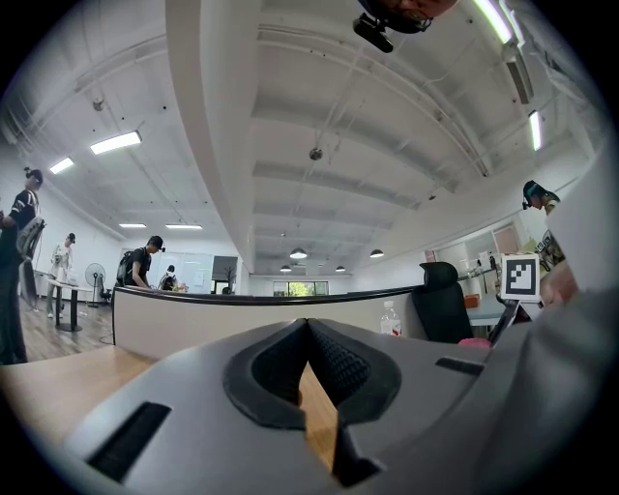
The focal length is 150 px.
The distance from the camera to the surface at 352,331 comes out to 82 mm.
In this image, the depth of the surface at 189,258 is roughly 3980 mm.
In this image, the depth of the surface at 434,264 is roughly 710 mm.
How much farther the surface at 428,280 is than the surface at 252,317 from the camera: 176 mm.
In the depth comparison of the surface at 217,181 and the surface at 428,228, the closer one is the surface at 217,181.
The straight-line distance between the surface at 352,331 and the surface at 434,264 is 976 mm.
